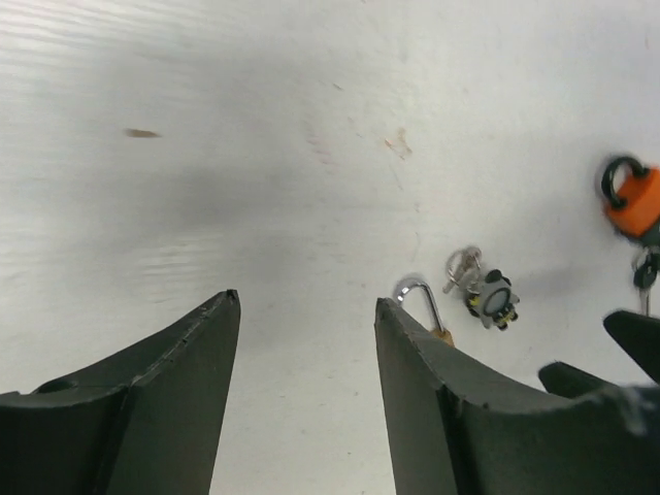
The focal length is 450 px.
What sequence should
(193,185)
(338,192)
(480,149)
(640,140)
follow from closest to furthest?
(193,185) → (338,192) → (480,149) → (640,140)

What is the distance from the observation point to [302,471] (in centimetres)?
28.5

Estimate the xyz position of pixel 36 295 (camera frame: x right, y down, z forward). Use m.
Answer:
(-0.126, 0.021, 0.187)

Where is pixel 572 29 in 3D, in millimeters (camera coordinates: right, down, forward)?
(139, -125, 257)

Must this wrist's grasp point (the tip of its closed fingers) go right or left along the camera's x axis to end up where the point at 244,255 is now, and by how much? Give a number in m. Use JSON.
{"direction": "left", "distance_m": 0.034}

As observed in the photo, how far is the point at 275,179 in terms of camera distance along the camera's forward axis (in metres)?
0.21

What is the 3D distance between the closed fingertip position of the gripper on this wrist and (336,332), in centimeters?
11.5

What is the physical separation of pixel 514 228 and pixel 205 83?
0.681 ft

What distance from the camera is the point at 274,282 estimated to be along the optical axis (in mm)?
232

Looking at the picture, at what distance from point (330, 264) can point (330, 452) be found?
0.13 metres

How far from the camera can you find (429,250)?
0.27m

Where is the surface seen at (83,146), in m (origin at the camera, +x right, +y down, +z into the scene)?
(-0.099, -0.040, 0.177)

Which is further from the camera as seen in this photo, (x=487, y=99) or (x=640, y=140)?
(x=640, y=140)

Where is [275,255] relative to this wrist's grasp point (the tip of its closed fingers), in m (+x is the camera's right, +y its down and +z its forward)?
(-0.019, -0.015, 0.078)

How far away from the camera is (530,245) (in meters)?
0.30

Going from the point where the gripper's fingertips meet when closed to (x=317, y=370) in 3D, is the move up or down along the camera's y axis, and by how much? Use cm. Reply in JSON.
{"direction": "down", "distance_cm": 5.4}

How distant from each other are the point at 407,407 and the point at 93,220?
0.16 m

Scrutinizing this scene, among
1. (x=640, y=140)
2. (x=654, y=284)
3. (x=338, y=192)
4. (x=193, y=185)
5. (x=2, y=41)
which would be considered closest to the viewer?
(x=2, y=41)

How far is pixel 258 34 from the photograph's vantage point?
0.19 meters

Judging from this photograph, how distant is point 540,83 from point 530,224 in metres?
0.09

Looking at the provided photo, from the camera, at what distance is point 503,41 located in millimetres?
241

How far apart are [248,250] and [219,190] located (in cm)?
3.3

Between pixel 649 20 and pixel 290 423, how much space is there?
33.2cm

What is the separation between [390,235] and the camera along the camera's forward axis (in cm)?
25.3

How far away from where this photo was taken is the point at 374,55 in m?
0.21

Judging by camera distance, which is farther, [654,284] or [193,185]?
[654,284]

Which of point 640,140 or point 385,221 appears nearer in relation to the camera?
point 385,221
